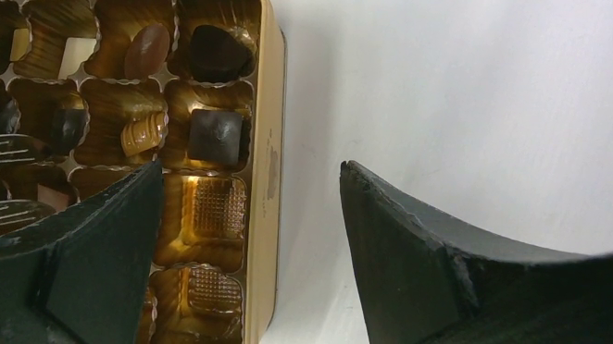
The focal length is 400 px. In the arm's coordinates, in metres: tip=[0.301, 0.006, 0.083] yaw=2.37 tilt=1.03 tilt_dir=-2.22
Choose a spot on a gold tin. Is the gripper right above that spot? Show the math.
Gold tin: at (12, 29)
Spot straight below the gripper: (258, 169)
Offset right in the image ≈ -0.146 m
Offset up in the image ≈ 0.080 m
Image right, in the arm's axes = (cos(yaw), sin(yaw)) = (cos(2.37), sin(2.37)) = (-0.717, 0.697)
Image up, in the arm's axes = (-sin(yaw), cos(yaw)) = (-0.697, -0.717)
Move = offset right × image right + offset up × image up = -0.146 × (-0.717, 0.697) + 0.080 × (-0.697, -0.717) = (0.049, -0.159) m
New position = tip + move = (0.301, 0.006) + (0.049, -0.159) = (0.350, -0.153) m
Length of the move = √(0.049² + (-0.159)²) = 0.166 m
Lined up (within 0.02 m)? 0.166 ≥ 0.02, so no
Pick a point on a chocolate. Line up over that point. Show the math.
Chocolate: at (217, 126)
Spot straight below the gripper: (258, 169)
Offset right in the image ≈ -0.025 m
Offset up in the image ≈ 0.022 m
Image right, in the arm's axes = (cos(yaw), sin(yaw)) = (cos(2.37), sin(2.37)) = (-0.717, 0.697)
Image up, in the arm's axes = (-sin(yaw), cos(yaw)) = (-0.697, -0.717)
Move = offset right × image right + offset up × image up = -0.025 × (-0.717, 0.697) + 0.022 × (-0.697, -0.717) = (0.003, -0.033) m
New position = tip + move = (0.301, 0.006) + (0.003, -0.033) = (0.304, -0.027) m
Length of the move = √(0.003² + (-0.033)²) = 0.033 m
Lined up already (within 0.02 m)? 0.033 ≥ 0.02, so no
